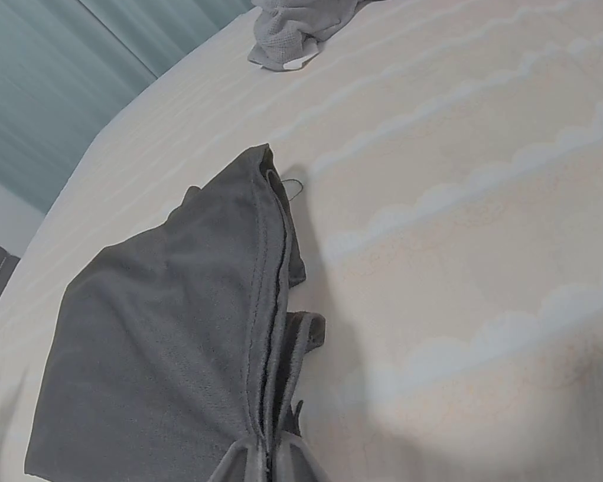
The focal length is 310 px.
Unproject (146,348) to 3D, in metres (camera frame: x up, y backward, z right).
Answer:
(-0.067, -0.171, -0.098)

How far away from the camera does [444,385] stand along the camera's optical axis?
0.339 ft

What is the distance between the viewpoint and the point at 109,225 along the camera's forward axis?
15.18 inches

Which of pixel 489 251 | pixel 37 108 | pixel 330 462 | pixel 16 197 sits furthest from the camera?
pixel 16 197

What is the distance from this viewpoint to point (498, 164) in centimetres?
14.8

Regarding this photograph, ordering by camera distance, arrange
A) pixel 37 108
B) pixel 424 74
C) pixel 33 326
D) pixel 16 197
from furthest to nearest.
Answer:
pixel 16 197 → pixel 37 108 → pixel 33 326 → pixel 424 74

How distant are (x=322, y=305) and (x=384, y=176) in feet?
0.280

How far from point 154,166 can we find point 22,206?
2.472 m

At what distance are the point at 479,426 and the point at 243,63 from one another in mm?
575

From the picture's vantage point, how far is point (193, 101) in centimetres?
52.7

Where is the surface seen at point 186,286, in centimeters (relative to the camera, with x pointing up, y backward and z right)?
(-2.8, -18.3, -7.2)

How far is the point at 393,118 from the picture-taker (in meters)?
0.209

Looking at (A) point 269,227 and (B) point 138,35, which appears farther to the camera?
(B) point 138,35

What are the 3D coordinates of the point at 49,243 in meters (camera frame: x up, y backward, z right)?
(0.011, -0.587, -0.595)

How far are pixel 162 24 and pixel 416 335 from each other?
1719mm

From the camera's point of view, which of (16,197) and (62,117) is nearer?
(62,117)

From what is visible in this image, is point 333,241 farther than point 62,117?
No

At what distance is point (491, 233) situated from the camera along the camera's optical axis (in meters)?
0.130

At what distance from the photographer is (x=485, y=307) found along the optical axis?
113 millimetres

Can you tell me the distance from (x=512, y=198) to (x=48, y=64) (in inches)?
81.99

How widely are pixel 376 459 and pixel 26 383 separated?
17.36 inches

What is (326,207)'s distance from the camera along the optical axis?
0.626 ft

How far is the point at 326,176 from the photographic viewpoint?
0.680 feet
